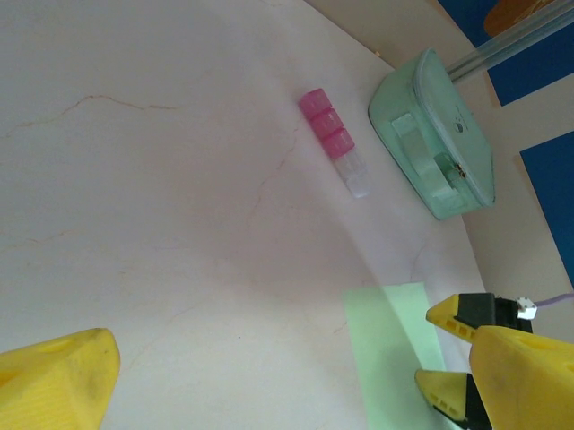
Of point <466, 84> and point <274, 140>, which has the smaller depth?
point <274, 140>
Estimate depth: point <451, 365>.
around 48.6 centimetres
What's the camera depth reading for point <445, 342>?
around 49.6 centimetres
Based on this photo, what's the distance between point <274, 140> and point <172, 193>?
around 14.5 centimetres
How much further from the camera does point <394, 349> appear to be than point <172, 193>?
around 13.4 centimetres
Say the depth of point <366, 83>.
around 60.2 centimetres
